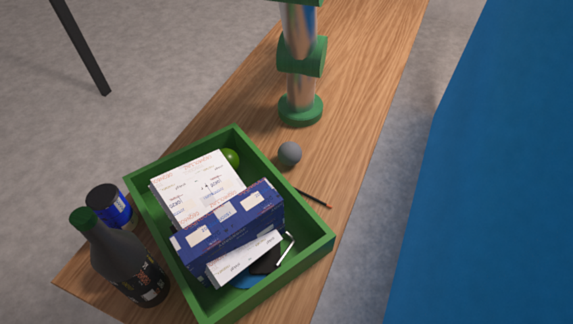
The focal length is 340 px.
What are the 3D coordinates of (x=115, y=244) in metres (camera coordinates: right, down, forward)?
(-0.257, 0.125, 0.509)

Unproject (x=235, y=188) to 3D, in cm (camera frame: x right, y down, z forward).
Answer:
(-10.6, 5.5, 69.8)

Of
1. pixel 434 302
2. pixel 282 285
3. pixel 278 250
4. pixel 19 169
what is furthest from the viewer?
pixel 19 169

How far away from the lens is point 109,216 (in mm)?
694

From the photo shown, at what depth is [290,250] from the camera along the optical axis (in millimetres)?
738

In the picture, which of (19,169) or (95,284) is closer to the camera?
(95,284)

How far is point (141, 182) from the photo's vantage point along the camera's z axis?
802 mm

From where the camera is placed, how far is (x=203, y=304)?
0.667 m

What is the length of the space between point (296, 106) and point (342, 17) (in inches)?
24.62

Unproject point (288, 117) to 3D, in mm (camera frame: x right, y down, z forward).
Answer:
(5, -127, 954)

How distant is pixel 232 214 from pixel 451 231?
1.975 ft

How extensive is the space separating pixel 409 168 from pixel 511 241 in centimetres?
149.8

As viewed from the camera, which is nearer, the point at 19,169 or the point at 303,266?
the point at 303,266

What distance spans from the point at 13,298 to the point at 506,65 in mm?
2115

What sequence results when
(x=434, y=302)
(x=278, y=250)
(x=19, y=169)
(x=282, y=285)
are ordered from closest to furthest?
1. (x=282, y=285)
2. (x=278, y=250)
3. (x=434, y=302)
4. (x=19, y=169)

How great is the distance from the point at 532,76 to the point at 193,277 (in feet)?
2.636

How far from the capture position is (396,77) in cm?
111.6

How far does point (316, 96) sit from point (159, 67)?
1987mm

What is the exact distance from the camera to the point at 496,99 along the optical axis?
884 mm

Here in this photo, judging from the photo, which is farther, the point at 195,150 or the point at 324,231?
the point at 195,150

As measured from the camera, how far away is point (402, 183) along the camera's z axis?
6.261 feet

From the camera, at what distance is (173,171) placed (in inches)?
25.79

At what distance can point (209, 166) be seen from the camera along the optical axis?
0.696m
